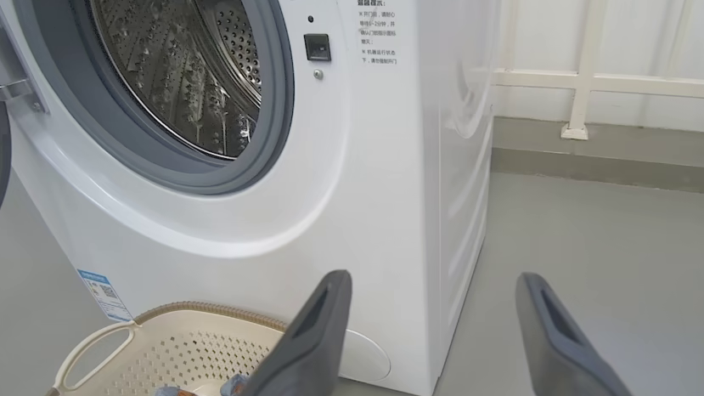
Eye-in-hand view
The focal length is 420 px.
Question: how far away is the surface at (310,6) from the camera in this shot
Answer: It's about 348 mm away.

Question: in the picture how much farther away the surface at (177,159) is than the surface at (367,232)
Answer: Just about 123 mm.

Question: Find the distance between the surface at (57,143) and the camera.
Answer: 580 mm, roughly.

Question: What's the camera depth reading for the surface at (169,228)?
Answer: Maybe 579 mm.

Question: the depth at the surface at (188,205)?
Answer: 544 mm.

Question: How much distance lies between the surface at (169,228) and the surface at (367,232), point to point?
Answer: Straight line: 290 mm.

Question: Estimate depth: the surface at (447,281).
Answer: Depth: 527 mm.

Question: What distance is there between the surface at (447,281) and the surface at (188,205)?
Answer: I get 331 mm.

